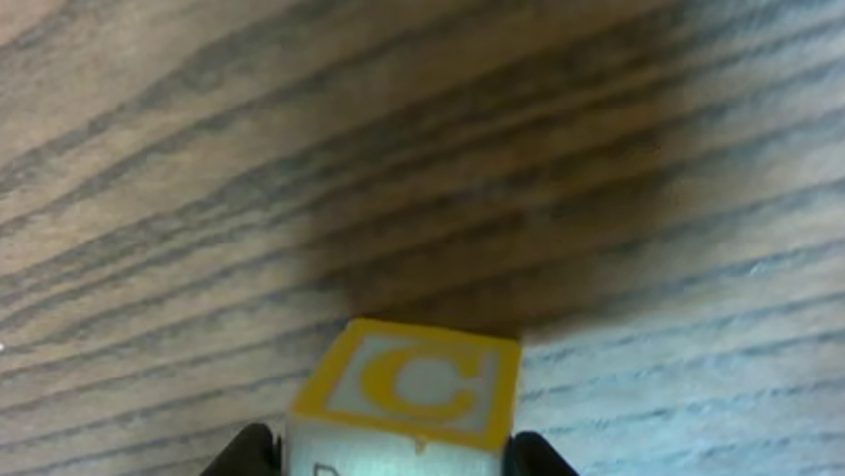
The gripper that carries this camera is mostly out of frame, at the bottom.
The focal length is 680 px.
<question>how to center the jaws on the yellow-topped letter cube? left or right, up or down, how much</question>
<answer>Left by 0.0 centimetres, up by 1.1 centimetres.</answer>
